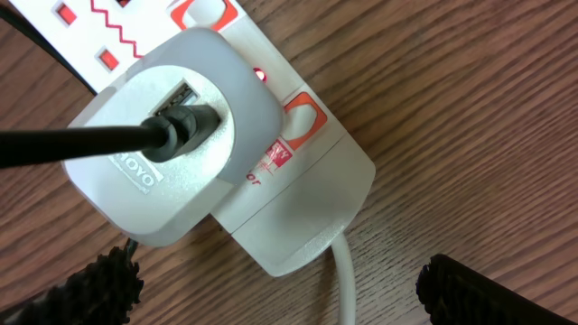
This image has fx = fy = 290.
Along the line the hand is pointing, how far ahead of the fingertips does the red switches at (303, 115) lie? [mm] Answer in JSON. Answer: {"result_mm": 42}
In this wrist-cam shot, should you move up or down to point straight at the red switches at (303, 115)? Answer in JSON. Answer: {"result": "up"}
To get the tool pointing straight at the white plug block at (185, 181), which way do I go and by how much? [mm] Answer in JSON. Positive means left and up. Answer: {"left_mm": 29, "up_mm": 31}
Tell me the sideways offset of the red switches at (303, 115) relative to the end effector. [mm] Answer in JSON. Count left as positive. Answer: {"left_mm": -7}
